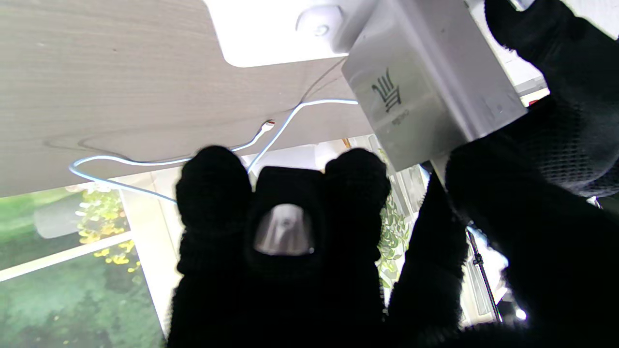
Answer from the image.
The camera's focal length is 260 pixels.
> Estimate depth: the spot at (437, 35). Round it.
About 3in.
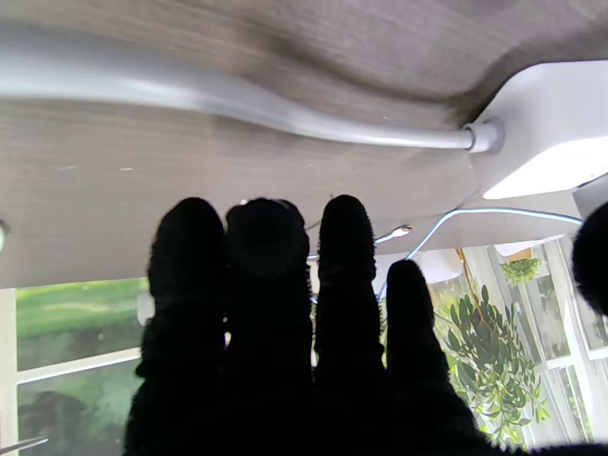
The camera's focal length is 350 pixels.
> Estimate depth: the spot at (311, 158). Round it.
About 6in.
